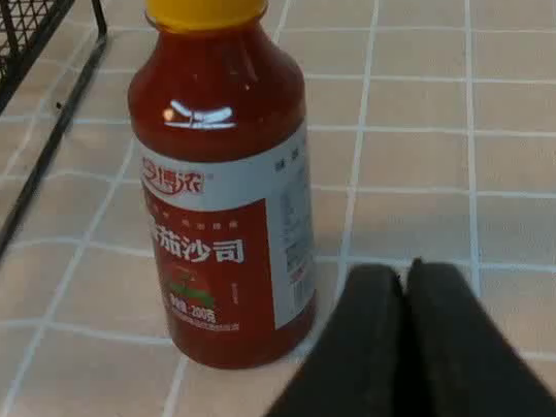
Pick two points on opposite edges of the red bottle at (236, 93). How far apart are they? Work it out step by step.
True size ≈ 5.2 cm
Edges: (127, 100), (306, 90)
Size in the image = sqrt((306 - 127)^2 + (100 - 90)^2) = 179 px
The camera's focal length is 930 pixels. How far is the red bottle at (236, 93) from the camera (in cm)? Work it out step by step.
Depth = focal length * true size / size in the image = 930 * 5.2 / 179 = 27.0 cm
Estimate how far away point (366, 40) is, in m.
0.49
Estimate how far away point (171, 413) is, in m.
0.32
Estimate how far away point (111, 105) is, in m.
0.45
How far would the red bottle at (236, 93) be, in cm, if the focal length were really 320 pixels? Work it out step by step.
Depth = focal length * true size / size in the image = 320 * 5.2 / 179 = 9.3 cm
